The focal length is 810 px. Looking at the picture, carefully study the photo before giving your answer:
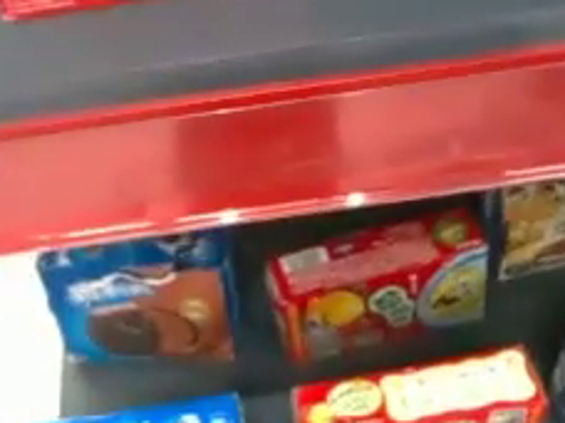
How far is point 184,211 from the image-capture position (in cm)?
21.7

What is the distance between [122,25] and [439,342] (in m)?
0.394

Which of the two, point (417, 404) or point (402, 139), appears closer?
point (402, 139)

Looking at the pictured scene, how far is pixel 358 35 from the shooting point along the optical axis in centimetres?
21.1

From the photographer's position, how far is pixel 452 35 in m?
0.212

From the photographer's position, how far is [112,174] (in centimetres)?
21.0

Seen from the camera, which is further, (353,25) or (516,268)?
(516,268)

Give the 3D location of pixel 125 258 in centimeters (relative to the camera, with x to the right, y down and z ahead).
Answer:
(-9.9, 2.9, 50.5)

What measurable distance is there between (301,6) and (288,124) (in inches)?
1.40

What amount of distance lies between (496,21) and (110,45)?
0.102 m

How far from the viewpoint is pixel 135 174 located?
211mm

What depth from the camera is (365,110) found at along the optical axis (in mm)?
210

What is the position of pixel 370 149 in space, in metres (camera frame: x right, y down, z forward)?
(0.023, -0.016, 0.215)

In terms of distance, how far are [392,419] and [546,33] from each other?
11.38 inches

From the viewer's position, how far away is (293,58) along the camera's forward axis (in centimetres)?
21.0

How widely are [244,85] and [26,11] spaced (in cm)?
6.6

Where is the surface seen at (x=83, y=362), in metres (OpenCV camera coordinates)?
(-0.140, 0.106, 0.566)

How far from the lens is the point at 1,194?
21.0 cm

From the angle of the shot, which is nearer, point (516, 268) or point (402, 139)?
point (402, 139)

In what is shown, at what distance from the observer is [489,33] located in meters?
0.212

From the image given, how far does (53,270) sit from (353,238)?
191mm
